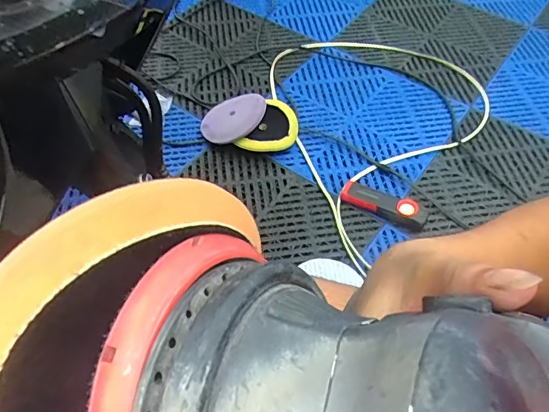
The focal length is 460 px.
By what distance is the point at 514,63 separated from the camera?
3.715ft

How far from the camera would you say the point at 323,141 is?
998mm

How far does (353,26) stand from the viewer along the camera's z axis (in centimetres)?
122.9

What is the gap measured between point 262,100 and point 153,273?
2.826 ft

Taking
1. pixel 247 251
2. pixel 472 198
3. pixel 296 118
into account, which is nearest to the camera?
pixel 247 251

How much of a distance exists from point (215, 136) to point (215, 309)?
856 mm

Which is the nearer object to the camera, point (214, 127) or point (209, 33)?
point (214, 127)

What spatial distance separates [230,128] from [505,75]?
0.689 metres

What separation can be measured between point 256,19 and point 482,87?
23.77 inches

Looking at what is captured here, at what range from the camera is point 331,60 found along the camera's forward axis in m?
1.144

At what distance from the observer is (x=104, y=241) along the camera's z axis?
157 mm

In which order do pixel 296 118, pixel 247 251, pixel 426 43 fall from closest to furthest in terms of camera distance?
pixel 247 251
pixel 296 118
pixel 426 43

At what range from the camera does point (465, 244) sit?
0.306m

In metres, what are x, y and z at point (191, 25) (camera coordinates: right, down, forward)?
(-0.220, -0.479, 1.233)

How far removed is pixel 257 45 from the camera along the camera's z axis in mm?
1190

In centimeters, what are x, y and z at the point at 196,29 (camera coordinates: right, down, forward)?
(-20.4, -46.2, 122.0)

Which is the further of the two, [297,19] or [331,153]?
[297,19]

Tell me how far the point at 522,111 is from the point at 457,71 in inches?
7.11

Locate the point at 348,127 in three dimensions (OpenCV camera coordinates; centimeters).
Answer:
(16.6, -17.5, 102.8)

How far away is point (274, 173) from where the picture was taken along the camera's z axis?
95.3cm

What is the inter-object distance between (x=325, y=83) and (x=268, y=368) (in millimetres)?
1042

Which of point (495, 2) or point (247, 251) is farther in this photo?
point (495, 2)

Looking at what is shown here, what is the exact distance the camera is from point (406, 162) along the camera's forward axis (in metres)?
0.969
